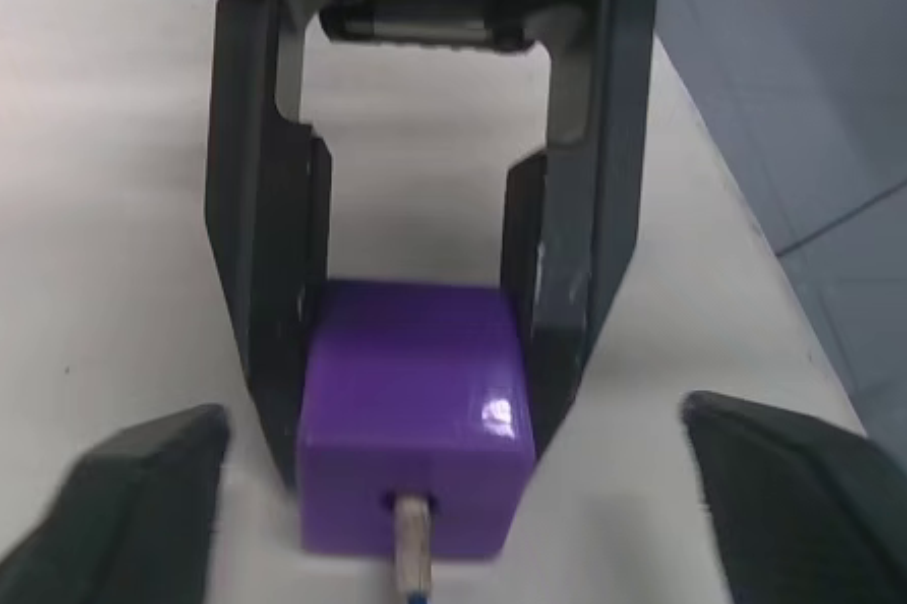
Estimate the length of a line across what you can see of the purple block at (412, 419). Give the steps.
True size ≈ 2.8 cm
Edge pixels: (302, 416), (530, 424)
Size in pixels = √((530 - 302)² + (424 - 416)²) = 228 px
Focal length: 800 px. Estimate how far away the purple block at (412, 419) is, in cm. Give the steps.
Depth = focal length × true size / size in pixels = 800 × 2.8 / 228 = 9.8 cm
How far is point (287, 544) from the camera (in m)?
0.117
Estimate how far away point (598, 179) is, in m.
0.104
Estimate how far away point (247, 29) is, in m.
0.108
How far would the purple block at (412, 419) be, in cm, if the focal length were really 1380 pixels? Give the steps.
Depth = focal length × true size / size in pixels = 1380 × 2.8 / 228 = 16.9 cm
